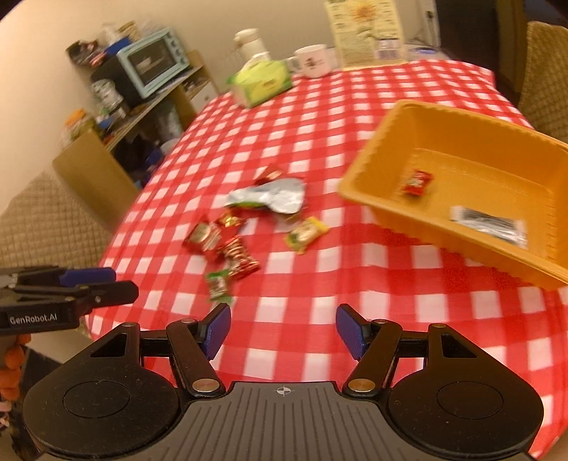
(1) Looking from the camera, how much further away is the toaster oven at (153,67) than the small green candy at (217,285) (cm)? Use a full sentence.
Solution: The additional distance from the camera to the toaster oven at (153,67), beyond the small green candy at (217,285), is 73.0 cm.
(2) Less than 12 cm from the camera: is that where the dark packet at (488,224) is? (Y/N)
Solution: N
(3) How far from the camera would you say the silver pouch at (271,195) is (cm)? Use a full sentence.
Solution: By my estimate, the silver pouch at (271,195) is 31.9 cm from the camera.
